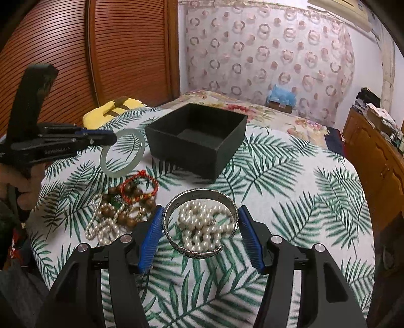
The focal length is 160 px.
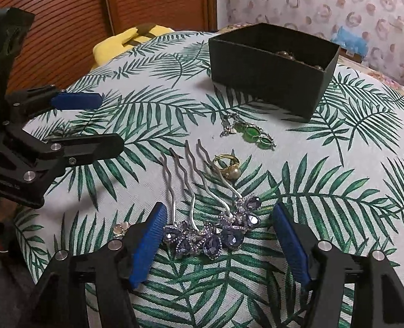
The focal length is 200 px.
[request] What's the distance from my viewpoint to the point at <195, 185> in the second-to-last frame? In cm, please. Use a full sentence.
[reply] From the look of it, the point at <195, 185> in the second-to-last frame is 21.5 cm from the camera.
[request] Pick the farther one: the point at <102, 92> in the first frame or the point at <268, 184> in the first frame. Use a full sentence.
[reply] Comparing how far the point at <102, 92> in the first frame and the point at <268, 184> in the first frame are from the camera, the farther is the point at <102, 92> in the first frame.
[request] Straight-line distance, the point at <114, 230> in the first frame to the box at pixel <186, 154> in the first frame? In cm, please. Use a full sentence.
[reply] The box at pixel <186, 154> in the first frame lies at a distance from the point at <114, 230> in the first frame of about 13.6 cm.
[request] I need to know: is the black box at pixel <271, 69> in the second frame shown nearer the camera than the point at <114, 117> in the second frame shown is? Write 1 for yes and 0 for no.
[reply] 1
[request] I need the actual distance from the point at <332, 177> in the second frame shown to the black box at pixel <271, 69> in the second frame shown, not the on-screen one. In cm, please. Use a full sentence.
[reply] A straight line from the point at <332, 177> in the second frame shown to the black box at pixel <271, 69> in the second frame shown would be 11.1 cm long.
